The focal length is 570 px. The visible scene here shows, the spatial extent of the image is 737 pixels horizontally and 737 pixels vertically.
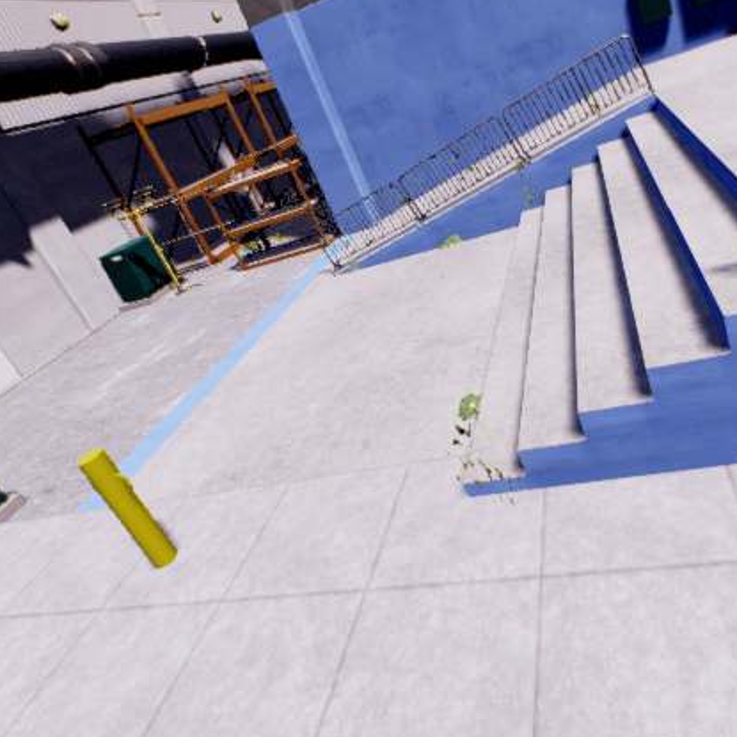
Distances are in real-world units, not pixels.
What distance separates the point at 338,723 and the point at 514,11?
12.1 m

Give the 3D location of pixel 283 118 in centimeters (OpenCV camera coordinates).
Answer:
(-381, -1159, 2551)

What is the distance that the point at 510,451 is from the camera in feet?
14.8

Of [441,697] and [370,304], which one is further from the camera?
[370,304]

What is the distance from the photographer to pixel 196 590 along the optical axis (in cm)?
504

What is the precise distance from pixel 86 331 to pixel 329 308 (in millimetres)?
8597

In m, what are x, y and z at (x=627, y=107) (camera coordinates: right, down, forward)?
(4.10, -4.14, 8.05)

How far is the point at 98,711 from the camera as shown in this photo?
4.45 metres

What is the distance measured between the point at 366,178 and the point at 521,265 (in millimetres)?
7290

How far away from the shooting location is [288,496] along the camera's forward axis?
557 centimetres

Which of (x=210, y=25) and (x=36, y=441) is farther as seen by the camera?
(x=210, y=25)

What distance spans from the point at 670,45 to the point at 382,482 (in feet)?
35.1

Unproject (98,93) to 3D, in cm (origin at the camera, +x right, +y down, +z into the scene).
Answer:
(-775, -813, 1687)

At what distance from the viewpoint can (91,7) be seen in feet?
55.9

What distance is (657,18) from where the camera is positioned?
380 inches

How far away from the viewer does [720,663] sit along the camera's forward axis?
2788 millimetres

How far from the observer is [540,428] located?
165 inches

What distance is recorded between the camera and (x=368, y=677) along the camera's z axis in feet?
12.0

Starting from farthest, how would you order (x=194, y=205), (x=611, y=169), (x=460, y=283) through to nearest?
(x=194, y=205), (x=460, y=283), (x=611, y=169)

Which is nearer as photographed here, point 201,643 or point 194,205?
point 201,643

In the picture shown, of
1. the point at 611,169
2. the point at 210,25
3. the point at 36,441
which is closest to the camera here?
the point at 611,169

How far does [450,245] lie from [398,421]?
17.0ft

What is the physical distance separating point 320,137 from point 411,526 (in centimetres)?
1077
